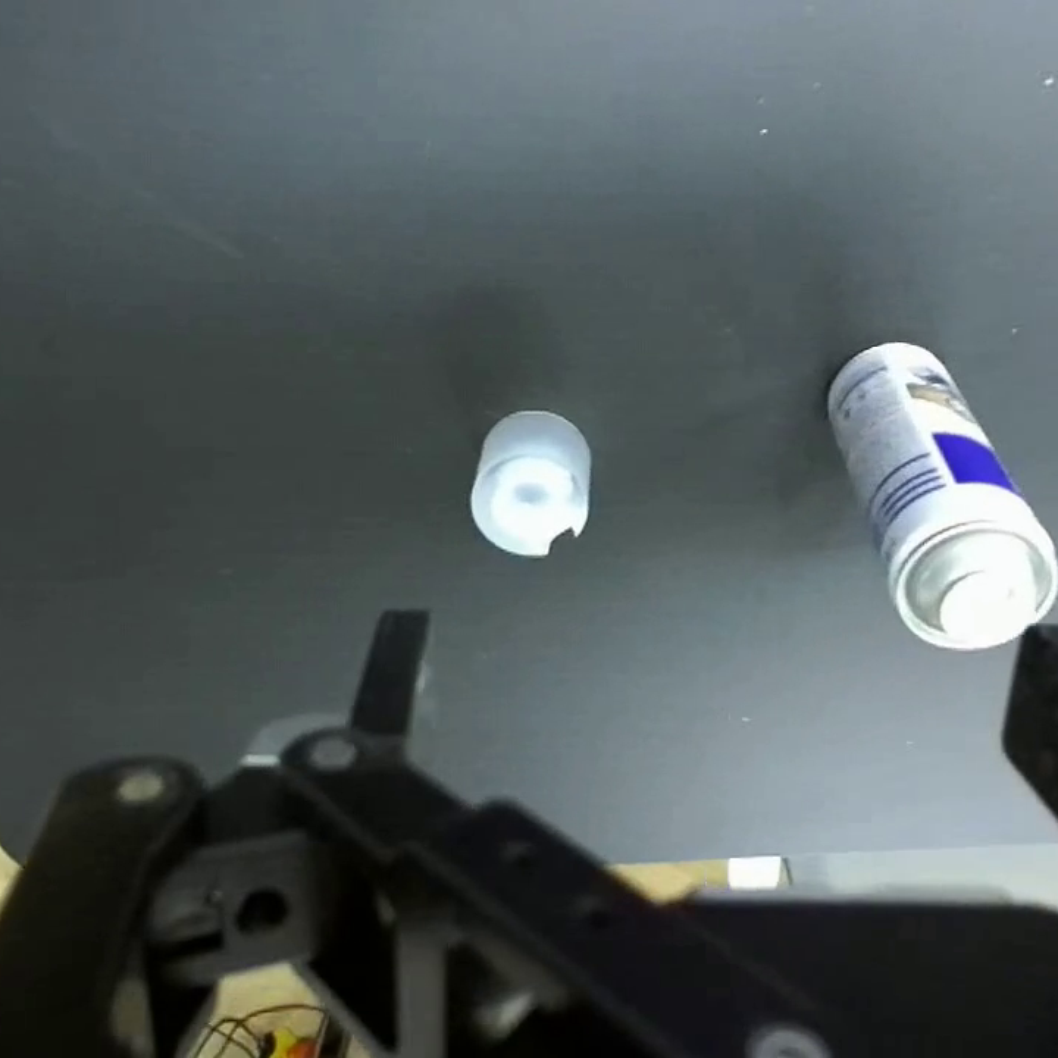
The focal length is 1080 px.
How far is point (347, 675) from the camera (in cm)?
68.4
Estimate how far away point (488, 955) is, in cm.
8.6
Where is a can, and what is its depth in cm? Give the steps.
Location: (966, 545)
Edge pixels: (873, 535), (998, 458)
Apparent span = √((998 - 873)² + (535 - 458)²) = 147 px
Actual span ≈ 5.9 cm
Depth = focal length × actual span / apparent span = 1080 × 5.9 / 147 = 43.3 cm
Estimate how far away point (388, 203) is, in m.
0.52
